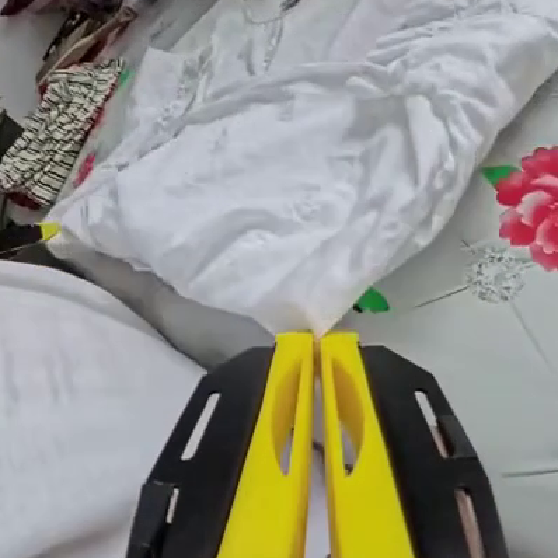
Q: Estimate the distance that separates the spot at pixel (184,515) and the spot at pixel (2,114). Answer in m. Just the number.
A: 1.104
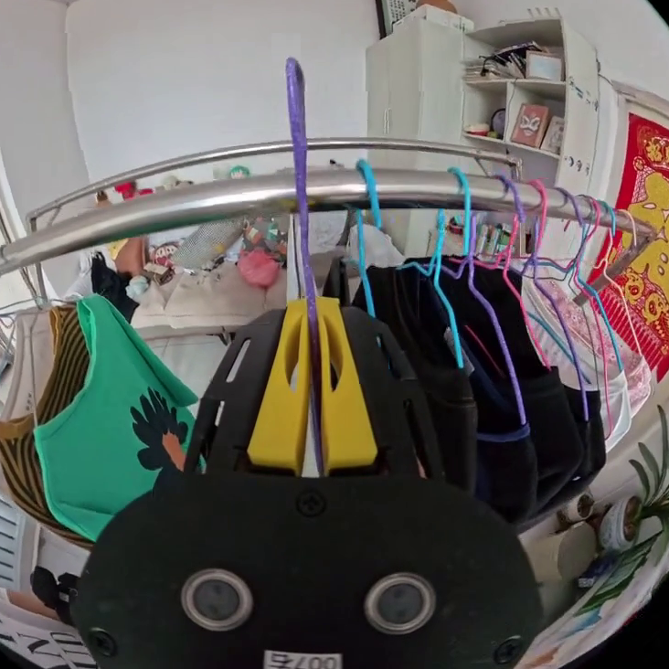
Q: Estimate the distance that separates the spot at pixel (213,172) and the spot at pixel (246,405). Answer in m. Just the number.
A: 1.623
